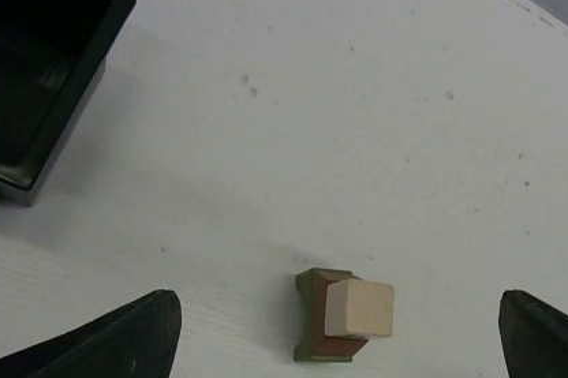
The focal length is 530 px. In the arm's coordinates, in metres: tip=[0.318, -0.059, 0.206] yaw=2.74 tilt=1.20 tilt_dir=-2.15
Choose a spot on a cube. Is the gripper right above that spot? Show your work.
Cube: pixel (359, 307)
Spot straight below the gripper: (198, 375)
Error right in the picture ~ 0.068 m
Error up in the picture ~ 0.033 m
Picture right, in the arm's axes = (cos(yaw), sin(yaw)) = (cos(2.74), sin(2.74)) = (-0.920, 0.391)
Picture up, in the arm's axes = (-sin(yaw), cos(yaw)) = (-0.391, -0.920)
Move = error right * picture right + error up * picture up = 0.068 * (-0.920, 0.391) + 0.033 * (-0.391, -0.920) = (-0.075, -0.004) m
Goal = tip + move = (0.318, -0.059) + (-0.075, -0.004) = (0.243, -0.063) m
Distance to move = sqrt((-0.075)**2 + (-0.004)**2) = 0.075 m
Lined up (within 0.02 m)? 0.075 >= 0.02, so no
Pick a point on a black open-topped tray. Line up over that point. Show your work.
Black open-topped tray: pixel (19, 25)
Spot straight below the gripper: (198, 375)
Error right in the picture ~ -0.128 m
Error up in the picture ~ 0.194 m
Picture right, in the arm's axes = (cos(yaw), sin(yaw)) = (cos(2.74), sin(2.74)) = (-0.920, 0.391)
Picture up, in the arm's axes = (-sin(yaw), cos(yaw)) = (-0.391, -0.920)
Move = error right * picture right + error up * picture up = -0.128 * (-0.920, 0.391) + 0.194 * (-0.391, -0.920) = (0.042, -0.229) m
Goal = tip + move = (0.318, -0.059) + (0.042, -0.229) = (0.360, -0.288) m
Distance to move = sqrt(0.042**2 + (-0.229)**2) = 0.233 m
Lined up already (within 0.02 m)? 0.233 >= 0.02, so no
